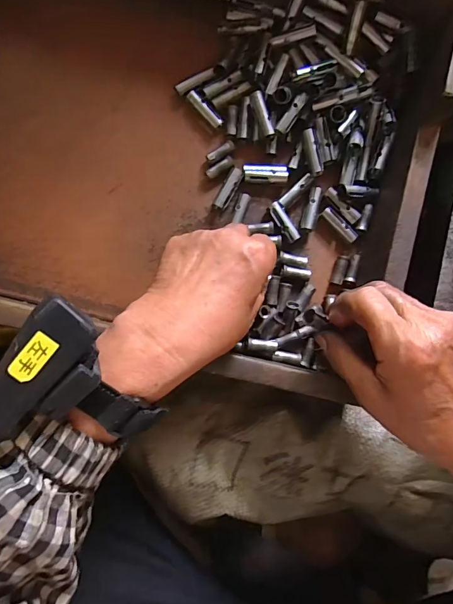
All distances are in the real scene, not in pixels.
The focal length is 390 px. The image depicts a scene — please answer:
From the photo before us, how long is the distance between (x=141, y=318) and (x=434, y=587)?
71.8 cm

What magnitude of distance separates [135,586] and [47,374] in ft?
0.68

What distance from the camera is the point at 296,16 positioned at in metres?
0.33

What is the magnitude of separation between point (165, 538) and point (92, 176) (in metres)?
0.33

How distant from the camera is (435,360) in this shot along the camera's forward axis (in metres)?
0.21

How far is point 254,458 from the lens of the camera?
33.6cm

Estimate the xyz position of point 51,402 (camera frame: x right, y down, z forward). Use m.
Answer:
(-0.090, 0.052, 0.202)

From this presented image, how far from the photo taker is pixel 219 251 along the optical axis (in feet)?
0.84

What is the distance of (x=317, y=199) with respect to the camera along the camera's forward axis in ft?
1.11

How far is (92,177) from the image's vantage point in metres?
0.34

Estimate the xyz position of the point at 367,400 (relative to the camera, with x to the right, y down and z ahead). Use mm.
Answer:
(89, 62, 248)

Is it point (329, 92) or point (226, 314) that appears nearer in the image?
point (226, 314)

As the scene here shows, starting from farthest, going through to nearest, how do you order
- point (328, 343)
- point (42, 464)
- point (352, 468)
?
1. point (352, 468)
2. point (328, 343)
3. point (42, 464)

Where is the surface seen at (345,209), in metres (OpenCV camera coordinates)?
(0.102, -0.079, 0.341)

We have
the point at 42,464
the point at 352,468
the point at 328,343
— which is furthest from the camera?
the point at 352,468

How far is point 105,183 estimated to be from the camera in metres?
0.34

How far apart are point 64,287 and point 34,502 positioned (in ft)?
0.57

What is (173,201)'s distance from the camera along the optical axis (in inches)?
13.36

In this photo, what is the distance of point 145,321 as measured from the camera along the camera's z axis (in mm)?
237

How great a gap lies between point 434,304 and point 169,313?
0.722ft

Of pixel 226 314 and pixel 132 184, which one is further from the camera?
pixel 132 184

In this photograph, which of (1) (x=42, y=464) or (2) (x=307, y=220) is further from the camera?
(2) (x=307, y=220)

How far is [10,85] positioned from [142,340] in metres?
0.27
